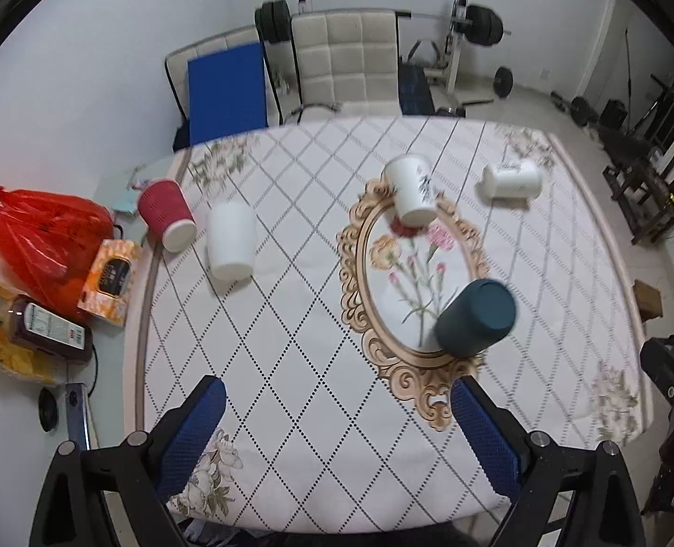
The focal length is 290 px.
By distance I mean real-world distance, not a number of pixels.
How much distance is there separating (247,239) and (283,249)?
5.8cm

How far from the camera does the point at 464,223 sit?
0.40 metres

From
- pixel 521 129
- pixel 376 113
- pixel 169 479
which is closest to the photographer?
pixel 169 479

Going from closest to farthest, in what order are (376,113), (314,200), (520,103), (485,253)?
(485,253)
(314,200)
(376,113)
(520,103)

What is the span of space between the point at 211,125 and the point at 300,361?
3.003 ft

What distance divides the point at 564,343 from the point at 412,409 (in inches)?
9.66

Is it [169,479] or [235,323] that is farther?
[235,323]

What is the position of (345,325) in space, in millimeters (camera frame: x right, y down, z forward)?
(11, 64, 350)

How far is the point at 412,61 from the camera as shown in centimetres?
169.6

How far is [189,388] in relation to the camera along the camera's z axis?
32.6 centimetres

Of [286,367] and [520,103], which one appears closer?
[286,367]

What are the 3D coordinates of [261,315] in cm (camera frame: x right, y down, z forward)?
(-9.8, 5.3, 36.4)

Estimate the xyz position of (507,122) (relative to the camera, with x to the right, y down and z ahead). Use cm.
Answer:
(122.3, -112.0, 162.9)

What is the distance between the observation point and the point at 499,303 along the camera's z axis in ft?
0.80

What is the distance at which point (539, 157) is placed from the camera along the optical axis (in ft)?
1.53

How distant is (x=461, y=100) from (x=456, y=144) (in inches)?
69.90

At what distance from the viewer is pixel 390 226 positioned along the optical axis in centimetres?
40.8

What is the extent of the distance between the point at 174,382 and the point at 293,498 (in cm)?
21.7

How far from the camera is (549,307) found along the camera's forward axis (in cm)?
33.5

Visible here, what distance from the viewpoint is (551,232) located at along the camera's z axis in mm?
389

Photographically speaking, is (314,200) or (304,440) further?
(314,200)

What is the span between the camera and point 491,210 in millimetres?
412

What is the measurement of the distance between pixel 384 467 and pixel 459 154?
20.24 inches
